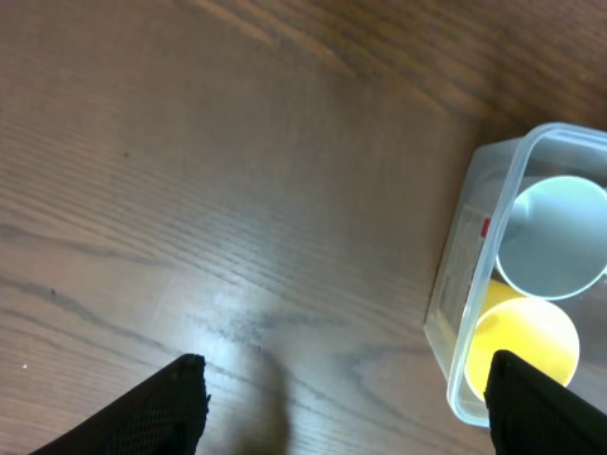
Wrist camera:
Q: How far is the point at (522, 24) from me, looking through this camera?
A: 0.291 meters
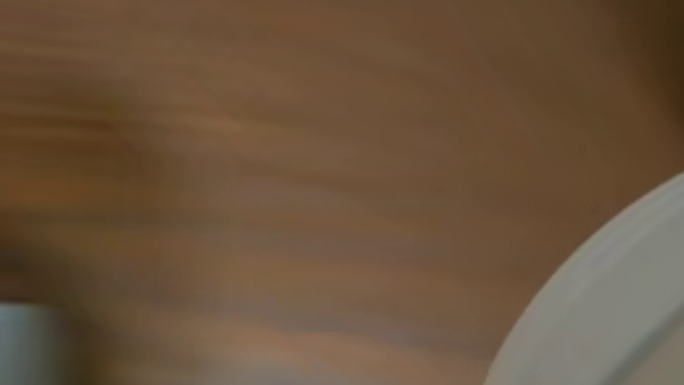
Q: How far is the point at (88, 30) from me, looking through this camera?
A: 0.304 meters
